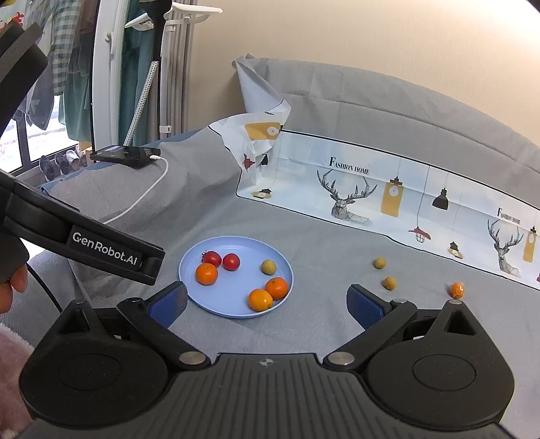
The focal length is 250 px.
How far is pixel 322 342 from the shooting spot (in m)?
0.351

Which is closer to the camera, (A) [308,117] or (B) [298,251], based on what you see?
(B) [298,251]

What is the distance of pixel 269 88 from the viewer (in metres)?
0.723

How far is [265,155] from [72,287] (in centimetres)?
66.9

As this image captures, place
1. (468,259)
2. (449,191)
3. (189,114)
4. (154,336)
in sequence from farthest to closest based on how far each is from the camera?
(189,114) > (449,191) > (468,259) > (154,336)

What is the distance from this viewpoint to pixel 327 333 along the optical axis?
1.199ft

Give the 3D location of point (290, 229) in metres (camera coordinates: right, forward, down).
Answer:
(0.052, 0.611, 0.008)

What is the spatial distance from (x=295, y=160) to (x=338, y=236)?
0.305 metres

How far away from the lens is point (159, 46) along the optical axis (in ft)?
2.121

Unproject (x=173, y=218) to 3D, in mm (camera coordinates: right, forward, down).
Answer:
(-188, 477, -15)

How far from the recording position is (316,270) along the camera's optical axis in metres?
0.494

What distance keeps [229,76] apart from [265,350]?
3.381 feet

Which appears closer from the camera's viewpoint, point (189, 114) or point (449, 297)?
point (449, 297)

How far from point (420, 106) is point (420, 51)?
0.896ft

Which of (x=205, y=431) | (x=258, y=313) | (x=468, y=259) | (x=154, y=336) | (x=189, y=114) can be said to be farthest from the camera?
(x=189, y=114)

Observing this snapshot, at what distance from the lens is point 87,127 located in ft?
4.921

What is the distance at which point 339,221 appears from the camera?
672mm

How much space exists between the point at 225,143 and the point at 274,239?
0.293 meters

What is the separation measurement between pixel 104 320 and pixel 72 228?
42 millimetres

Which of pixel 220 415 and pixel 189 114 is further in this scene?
pixel 189 114

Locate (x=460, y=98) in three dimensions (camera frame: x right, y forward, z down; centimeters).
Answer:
(68.6, 62.0, -45.6)

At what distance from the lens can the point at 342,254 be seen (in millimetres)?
550

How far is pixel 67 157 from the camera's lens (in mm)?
1883
